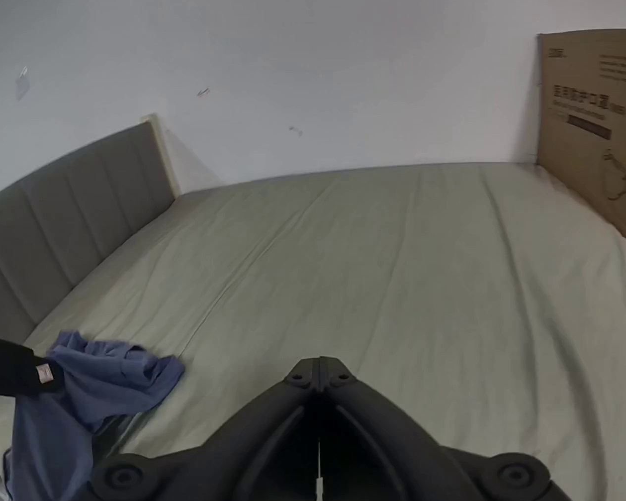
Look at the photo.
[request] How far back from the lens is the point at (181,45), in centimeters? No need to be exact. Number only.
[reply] 82
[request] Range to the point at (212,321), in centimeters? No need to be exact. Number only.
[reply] 44
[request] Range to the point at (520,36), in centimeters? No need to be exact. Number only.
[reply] 60
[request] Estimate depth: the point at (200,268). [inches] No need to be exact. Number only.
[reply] 23
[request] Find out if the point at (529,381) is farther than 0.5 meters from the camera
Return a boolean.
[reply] False
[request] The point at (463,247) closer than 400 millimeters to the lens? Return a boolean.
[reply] False
